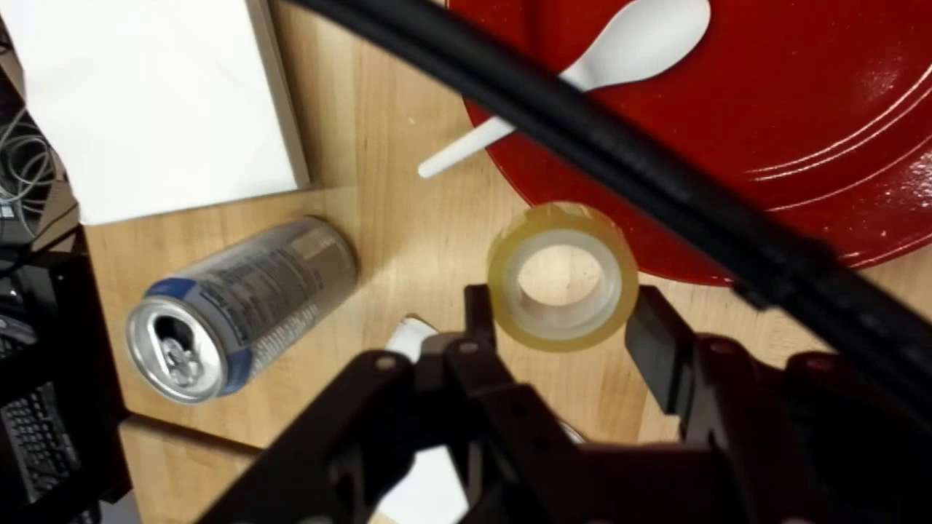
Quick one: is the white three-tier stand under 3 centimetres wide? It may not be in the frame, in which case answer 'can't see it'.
can't see it

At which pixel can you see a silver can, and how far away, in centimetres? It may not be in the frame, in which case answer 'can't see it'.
(269,287), 27 centimetres

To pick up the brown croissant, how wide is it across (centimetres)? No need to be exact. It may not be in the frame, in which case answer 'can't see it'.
can't see it

